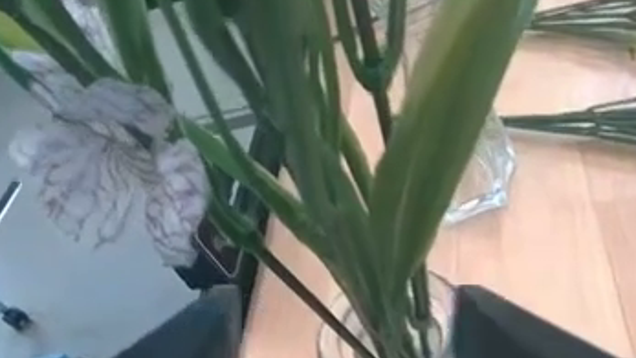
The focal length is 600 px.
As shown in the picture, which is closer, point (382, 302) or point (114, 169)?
point (114, 169)

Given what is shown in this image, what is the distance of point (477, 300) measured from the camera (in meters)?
0.10

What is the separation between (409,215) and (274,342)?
0.746 feet

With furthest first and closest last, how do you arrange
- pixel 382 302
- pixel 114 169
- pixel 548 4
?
pixel 548 4, pixel 382 302, pixel 114 169

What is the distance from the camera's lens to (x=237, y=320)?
0.10 meters

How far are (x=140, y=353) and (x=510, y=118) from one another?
0.34 meters

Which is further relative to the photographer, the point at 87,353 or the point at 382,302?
the point at 87,353

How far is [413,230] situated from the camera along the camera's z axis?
0.356ft

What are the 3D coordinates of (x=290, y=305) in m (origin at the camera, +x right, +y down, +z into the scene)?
(-0.016, 0.071, 0.329)

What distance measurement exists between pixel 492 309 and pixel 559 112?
302 mm

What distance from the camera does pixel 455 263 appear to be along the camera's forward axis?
310 millimetres

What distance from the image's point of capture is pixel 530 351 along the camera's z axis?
78mm

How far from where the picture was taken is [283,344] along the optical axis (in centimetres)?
31.1

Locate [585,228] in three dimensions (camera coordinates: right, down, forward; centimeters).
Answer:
(13.3, 2.5, 29.8)

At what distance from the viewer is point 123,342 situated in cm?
152.0

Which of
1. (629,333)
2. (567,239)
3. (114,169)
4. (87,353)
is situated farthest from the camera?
(87,353)

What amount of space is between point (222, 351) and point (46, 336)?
1.78 metres

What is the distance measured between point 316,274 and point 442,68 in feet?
0.85

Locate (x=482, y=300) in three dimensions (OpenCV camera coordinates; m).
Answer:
(0.027, 0.020, 0.096)

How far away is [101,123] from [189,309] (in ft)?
0.10

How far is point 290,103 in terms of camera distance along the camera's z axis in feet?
0.30

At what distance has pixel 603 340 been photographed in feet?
0.83
